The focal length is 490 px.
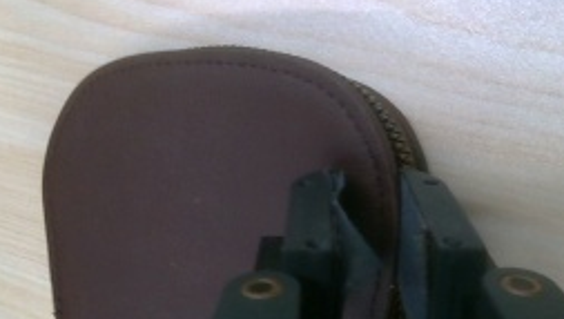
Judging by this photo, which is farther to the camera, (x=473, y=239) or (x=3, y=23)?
(x=3, y=23)

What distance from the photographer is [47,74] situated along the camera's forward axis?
7.56 inches

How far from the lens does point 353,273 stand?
90 mm

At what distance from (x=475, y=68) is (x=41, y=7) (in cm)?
16.2

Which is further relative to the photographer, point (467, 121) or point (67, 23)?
point (67, 23)

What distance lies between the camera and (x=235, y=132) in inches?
4.37

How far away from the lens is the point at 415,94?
125mm

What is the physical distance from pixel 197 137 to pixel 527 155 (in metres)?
0.079

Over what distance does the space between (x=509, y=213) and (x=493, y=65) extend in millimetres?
36

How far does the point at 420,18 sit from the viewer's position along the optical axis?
0.125m

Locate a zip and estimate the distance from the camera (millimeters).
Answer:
(391, 128), 101 millimeters

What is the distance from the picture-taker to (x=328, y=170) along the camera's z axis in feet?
0.317

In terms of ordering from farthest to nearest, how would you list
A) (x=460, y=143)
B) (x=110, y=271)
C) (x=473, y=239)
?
(x=110, y=271), (x=460, y=143), (x=473, y=239)

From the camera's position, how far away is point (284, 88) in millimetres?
102

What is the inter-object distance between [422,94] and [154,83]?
6.8cm

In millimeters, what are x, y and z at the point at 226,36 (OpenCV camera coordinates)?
(-17, -38, 153)

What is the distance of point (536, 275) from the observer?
0.069 meters

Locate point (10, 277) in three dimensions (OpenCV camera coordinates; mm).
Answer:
(-110, 48, 204)
